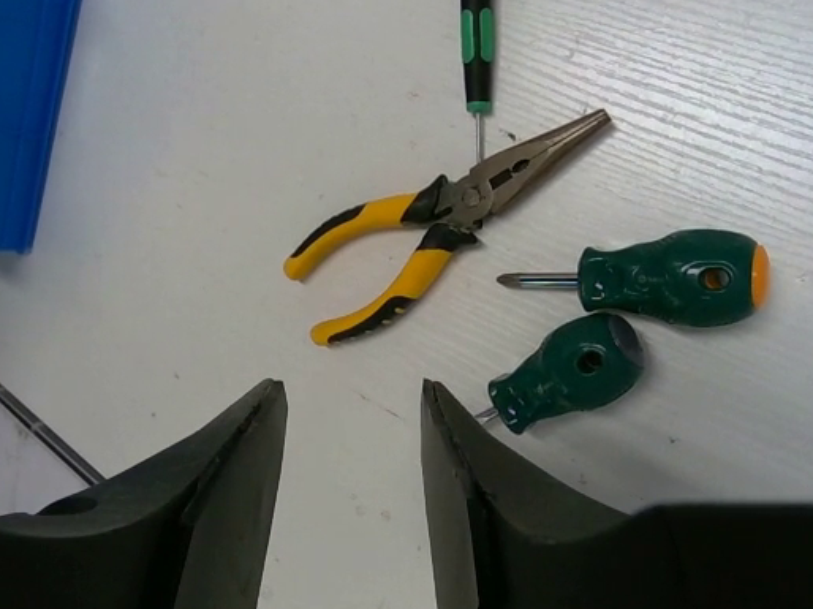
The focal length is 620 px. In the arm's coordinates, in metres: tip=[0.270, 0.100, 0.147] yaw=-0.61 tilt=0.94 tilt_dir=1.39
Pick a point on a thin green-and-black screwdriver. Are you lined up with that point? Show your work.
Thin green-and-black screwdriver: at (473, 18)
Going straight down, the gripper lands at: (523, 348)
Gap right in the image ≈ -0.018 m
Gap up in the image ≈ 0.137 m
Image right, in the arm's axes = (cos(yaw), sin(yaw)) = (cos(-0.61), sin(-0.61)) = (0.820, -0.573)
Image up, in the arm's axes = (-sin(yaw), cos(yaw)) = (0.573, 0.820)
Move = gap right × image right + gap up × image up = -0.018 × (0.820, -0.573) + 0.137 × (0.573, 0.820) = (0.064, 0.123) m
New position = tip + move = (0.270, 0.100) + (0.064, 0.123) = (0.334, 0.223) m
Distance to move = √(0.064² + 0.123²) = 0.139 m
Lined up (within 0.02 m)? 0.139 ≥ 0.02, so no
